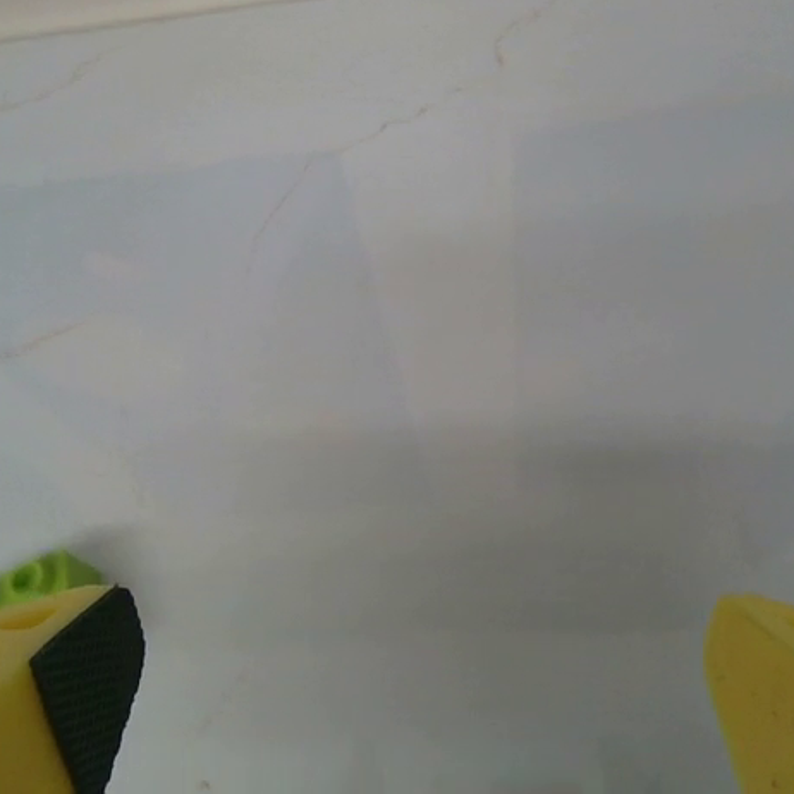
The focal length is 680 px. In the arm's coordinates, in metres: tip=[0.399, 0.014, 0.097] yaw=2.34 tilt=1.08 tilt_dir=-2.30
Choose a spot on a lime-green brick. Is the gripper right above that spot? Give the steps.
Lime-green brick: pixel (57, 571)
Going straight down, the gripper lands at: (461, 714)
Offset right in the picture ≈ -0.100 m
Offset up in the picture ≈ 0.031 m
Picture right, in the arm's axes = (cos(yaw), sin(yaw)) = (cos(2.34), sin(2.34)) = (-0.696, 0.718)
Picture up, in the arm's axes = (-sin(yaw), cos(yaw)) = (-0.718, -0.696)
Move = offset right × picture right + offset up × picture up = -0.100 × (-0.696, 0.718) + 0.031 × (-0.718, -0.696) = (0.047, -0.093) m
Target = tip + move = (0.399, 0.014) + (0.047, -0.093) = (0.446, -0.079) m
Distance to move = √(0.047² + (-0.093)²) = 0.104 m
Lined up (within 0.02 m)? 0.104 ≥ 0.02, so no
